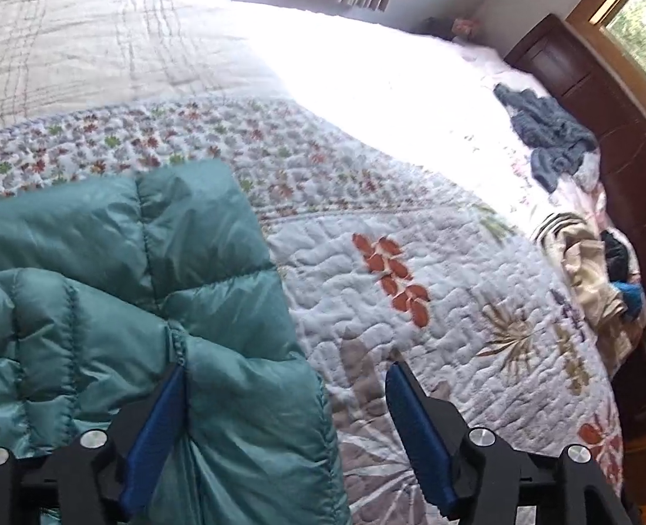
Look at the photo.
The distance from the camera to the point at (279, 123) is 0.349 metres.
Of the two, the blue garment at (551, 137) and the point at (419, 275), the farther is the blue garment at (551, 137).
Measured from the camera, the point at (76, 79) is 0.283 metres away.
The z-distance from the camera to the point at (419, 461) is 0.082 metres.
